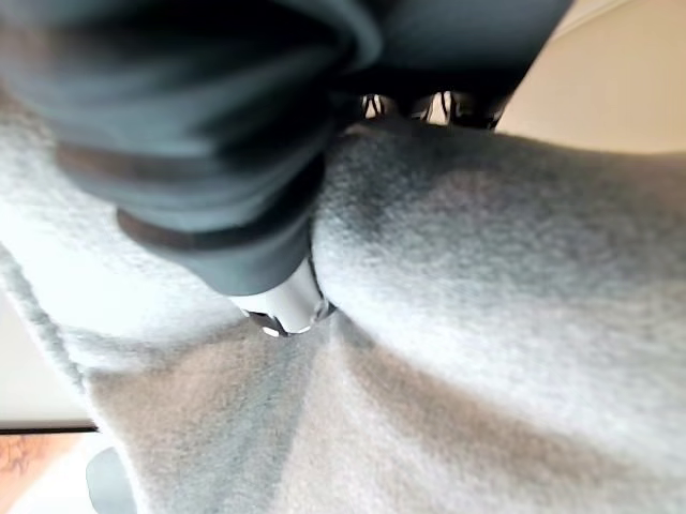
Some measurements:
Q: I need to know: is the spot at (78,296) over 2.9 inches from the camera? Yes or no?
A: yes
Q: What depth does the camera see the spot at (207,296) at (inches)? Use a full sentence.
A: Relative to the camera, the spot at (207,296) sits at a depth of 3.8 inches.
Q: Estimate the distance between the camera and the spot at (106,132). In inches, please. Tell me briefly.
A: The depth at the spot at (106,132) is 2.0 inches.
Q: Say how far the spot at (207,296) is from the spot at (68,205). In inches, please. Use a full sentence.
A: Measured in 3D, the distance from the spot at (207,296) to the spot at (68,205) is 1.5 inches.
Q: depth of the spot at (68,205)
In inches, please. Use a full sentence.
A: Looking through the camera, the spot at (68,205) is about 3.0 inches away.
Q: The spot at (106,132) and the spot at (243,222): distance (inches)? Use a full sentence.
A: The Euclidean distance from the spot at (106,132) to the spot at (243,222) measures 1.0 inches.
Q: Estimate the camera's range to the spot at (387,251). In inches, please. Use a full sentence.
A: Along the camera's viewing axis, the spot at (387,251) is 3.0 inches out.
